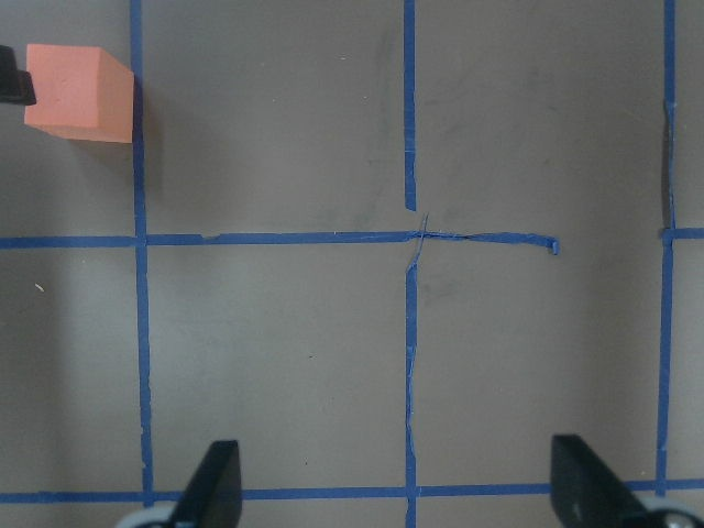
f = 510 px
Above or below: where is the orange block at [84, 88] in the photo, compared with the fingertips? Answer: In the photo, the orange block at [84, 88] is above the fingertips.
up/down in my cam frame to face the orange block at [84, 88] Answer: Up, as the camera sees it.
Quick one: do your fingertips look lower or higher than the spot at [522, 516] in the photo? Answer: In the photo, the fingertips appear higher than the spot at [522, 516].
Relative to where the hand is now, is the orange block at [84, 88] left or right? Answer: Hmm, left.
